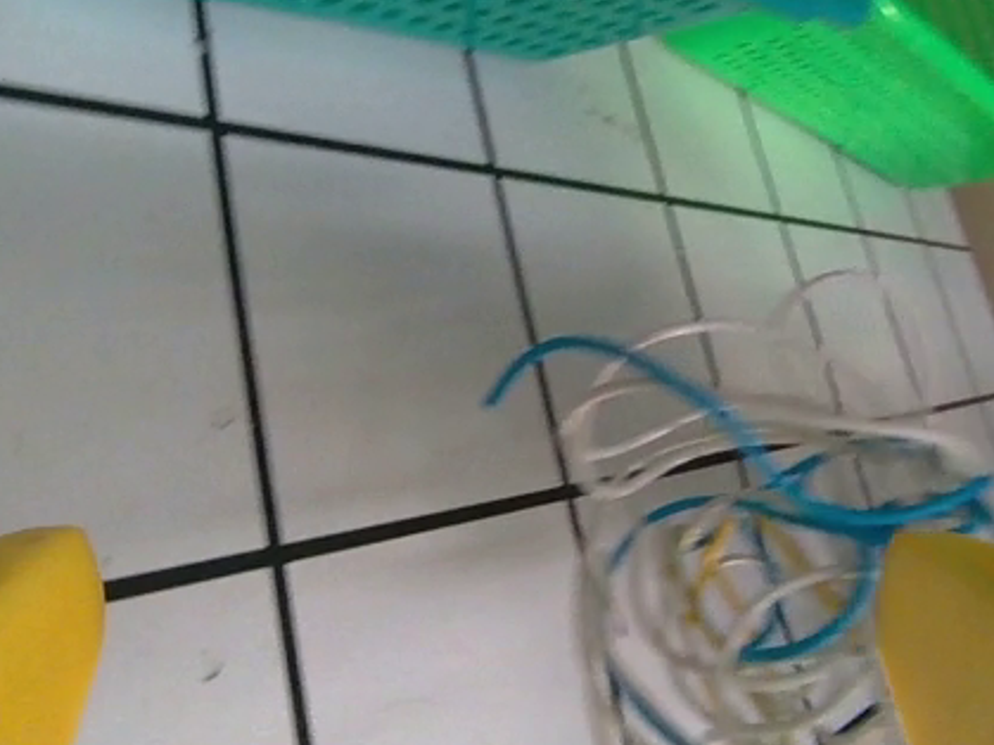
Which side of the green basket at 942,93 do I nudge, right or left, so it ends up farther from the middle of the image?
left

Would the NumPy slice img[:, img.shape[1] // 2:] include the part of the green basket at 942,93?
yes

